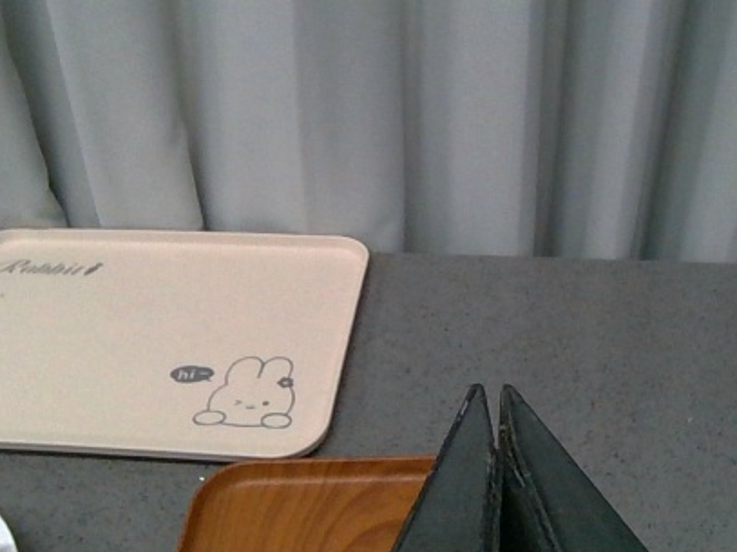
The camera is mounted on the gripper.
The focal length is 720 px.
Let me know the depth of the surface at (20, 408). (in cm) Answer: 52 cm
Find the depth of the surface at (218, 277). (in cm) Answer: 65 cm
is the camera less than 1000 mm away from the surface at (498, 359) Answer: yep
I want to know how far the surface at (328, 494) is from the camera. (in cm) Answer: 44 cm
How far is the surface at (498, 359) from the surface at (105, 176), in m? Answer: 0.38 m
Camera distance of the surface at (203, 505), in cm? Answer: 44 cm
